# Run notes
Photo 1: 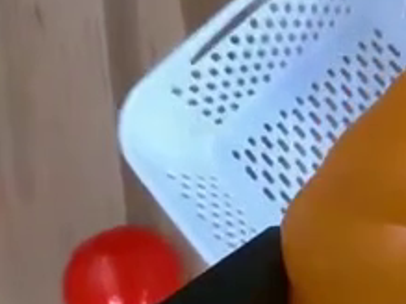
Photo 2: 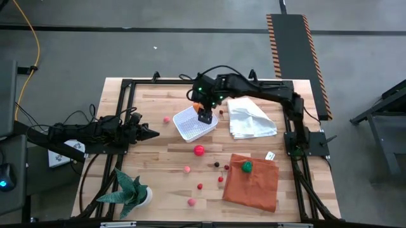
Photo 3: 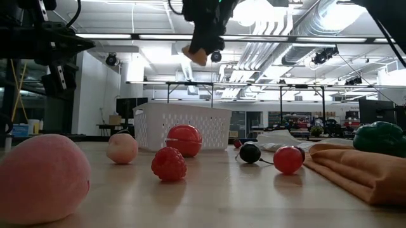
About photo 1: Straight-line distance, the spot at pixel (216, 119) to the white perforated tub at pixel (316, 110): 5 cm.
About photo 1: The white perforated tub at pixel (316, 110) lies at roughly 31 cm from the camera.
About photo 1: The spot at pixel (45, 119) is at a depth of 36 cm.
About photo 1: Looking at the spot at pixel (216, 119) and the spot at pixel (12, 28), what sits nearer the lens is the spot at pixel (216, 119).
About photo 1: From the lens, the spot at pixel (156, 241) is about 30 cm away.
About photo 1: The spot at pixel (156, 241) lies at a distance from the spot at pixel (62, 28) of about 14 cm.
